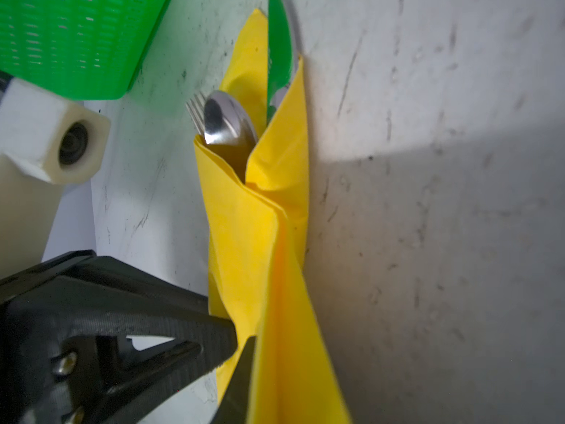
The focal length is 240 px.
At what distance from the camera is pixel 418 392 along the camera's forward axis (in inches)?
2.67

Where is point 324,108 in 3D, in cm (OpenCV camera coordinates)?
(1.3, -3.1, 7.8)

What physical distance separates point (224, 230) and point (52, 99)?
77 mm

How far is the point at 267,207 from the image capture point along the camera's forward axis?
0.073 m

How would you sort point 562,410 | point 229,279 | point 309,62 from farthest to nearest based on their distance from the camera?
point 229,279 → point 309,62 → point 562,410

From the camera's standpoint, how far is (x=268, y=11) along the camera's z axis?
88mm

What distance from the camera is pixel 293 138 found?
7.8 centimetres

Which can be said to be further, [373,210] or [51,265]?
[51,265]

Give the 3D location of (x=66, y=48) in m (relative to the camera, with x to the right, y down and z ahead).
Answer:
(-0.146, -0.103, 0.156)

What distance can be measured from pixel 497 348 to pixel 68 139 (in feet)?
0.503

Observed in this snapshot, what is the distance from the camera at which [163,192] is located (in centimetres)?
19.0

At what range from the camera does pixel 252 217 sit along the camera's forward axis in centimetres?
8.0

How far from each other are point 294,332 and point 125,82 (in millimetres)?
259

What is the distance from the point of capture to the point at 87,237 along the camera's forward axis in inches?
21.09

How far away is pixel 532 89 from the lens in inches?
1.86

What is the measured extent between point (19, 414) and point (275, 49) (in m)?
0.151

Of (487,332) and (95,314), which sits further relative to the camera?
(95,314)

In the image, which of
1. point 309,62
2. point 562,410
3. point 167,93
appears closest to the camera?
point 562,410

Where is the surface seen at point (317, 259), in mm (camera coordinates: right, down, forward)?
(12, 15, 87)

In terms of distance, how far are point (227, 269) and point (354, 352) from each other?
5.4 centimetres

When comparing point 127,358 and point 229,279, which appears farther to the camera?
point 127,358

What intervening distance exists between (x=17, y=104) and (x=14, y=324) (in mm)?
70

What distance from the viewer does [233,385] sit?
61mm
